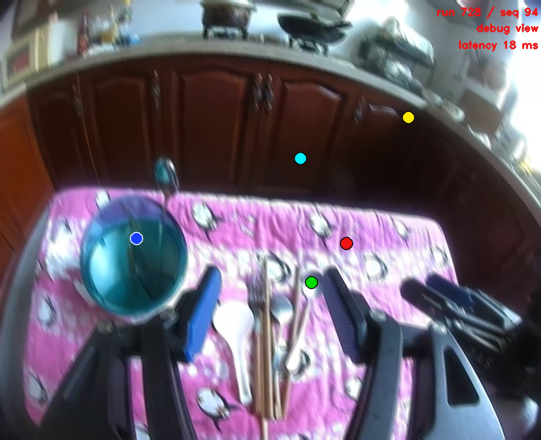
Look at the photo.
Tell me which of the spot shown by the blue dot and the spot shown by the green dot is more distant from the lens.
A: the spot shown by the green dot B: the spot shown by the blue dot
A: the spot shown by the green dot
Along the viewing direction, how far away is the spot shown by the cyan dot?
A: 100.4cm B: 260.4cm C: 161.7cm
A: 100.4cm
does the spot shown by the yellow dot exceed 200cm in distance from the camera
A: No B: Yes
A: No
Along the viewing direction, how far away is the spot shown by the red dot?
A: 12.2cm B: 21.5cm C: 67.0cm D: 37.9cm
D: 37.9cm
